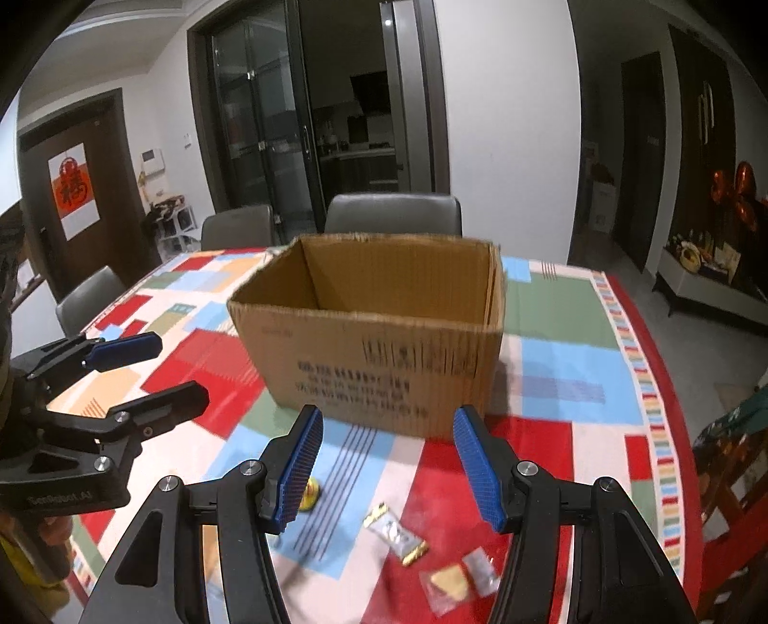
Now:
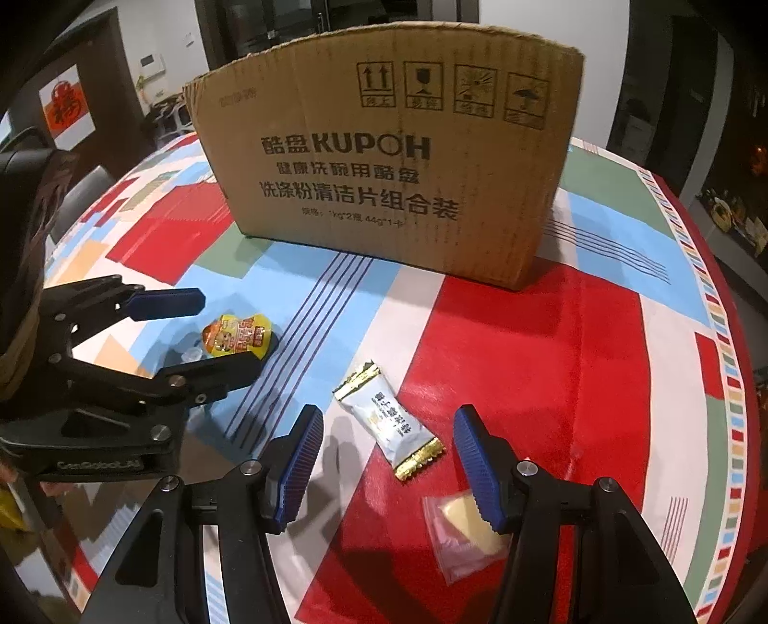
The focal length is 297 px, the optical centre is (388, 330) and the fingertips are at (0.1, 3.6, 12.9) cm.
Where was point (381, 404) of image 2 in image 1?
[391, 527]
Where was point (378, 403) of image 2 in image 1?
[389, 526]
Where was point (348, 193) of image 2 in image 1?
[359, 399]
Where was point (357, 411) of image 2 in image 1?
[378, 532]
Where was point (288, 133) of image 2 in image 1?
[317, 363]
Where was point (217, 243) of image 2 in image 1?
[255, 408]
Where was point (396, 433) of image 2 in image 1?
[400, 541]
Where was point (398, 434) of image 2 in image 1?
[402, 542]
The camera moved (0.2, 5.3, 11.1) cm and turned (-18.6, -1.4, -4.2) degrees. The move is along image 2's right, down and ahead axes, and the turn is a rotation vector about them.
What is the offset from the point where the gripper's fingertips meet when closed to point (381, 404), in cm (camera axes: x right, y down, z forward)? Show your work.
In image 1: (391, 527)
Lens distortion: too large to triangulate
Estimated depth ≈ 13.5 cm
Right of the camera = (x - centre x) × depth / focal length = (381 - 388) × 13.5 / 297 = -0.3 cm
Down from the camera = (y - centre y) × depth / focal length = (404 - 330) × 13.5 / 297 = 3.4 cm
Offset = (right, down, depth) - fingertips = (-0.3, 3.4, 13.5) - (0.1, 3.6, 12.9) = (-0.4, -0.2, 0.6) cm
Between the fingers? maybe
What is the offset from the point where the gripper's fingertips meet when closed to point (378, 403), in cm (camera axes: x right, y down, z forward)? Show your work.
In image 1: (389, 526)
Lens distortion: too large to triangulate
Estimated depth ≈ 13.6 cm
Right of the camera = (x - centre x) × depth / focal length = (378 - 388) × 13.6 / 297 = -0.5 cm
Down from the camera = (y - centre y) × depth / focal length = (403 - 330) × 13.6 / 297 = 3.3 cm
Offset = (right, down, depth) - fingertips = (-0.5, 3.3, 13.6) - (0.1, 3.6, 12.9) = (-0.6, -0.3, 0.7) cm
Between the fingers? maybe
